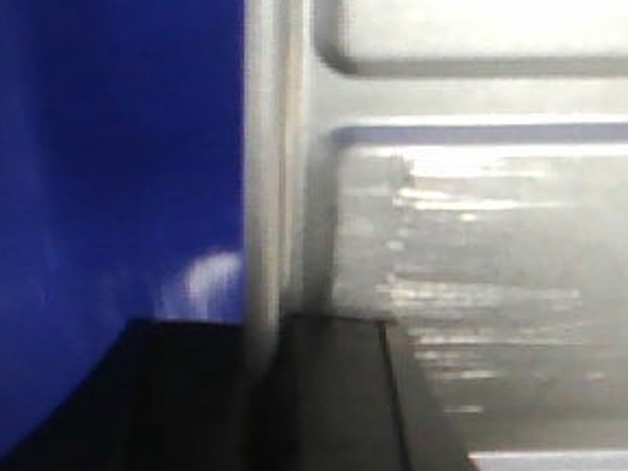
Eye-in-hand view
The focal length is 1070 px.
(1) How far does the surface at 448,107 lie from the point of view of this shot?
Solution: Approximately 4.3 in.
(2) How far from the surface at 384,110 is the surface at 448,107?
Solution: Just about 0.3 in.
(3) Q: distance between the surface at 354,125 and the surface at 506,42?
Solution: ~0.7 in
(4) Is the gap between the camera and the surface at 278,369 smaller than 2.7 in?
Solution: no
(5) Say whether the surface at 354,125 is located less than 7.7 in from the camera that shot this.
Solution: yes
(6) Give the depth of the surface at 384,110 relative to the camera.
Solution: About 4.3 in.
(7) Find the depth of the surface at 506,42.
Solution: Roughly 4.3 in.
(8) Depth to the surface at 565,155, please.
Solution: Around 4.5 in.
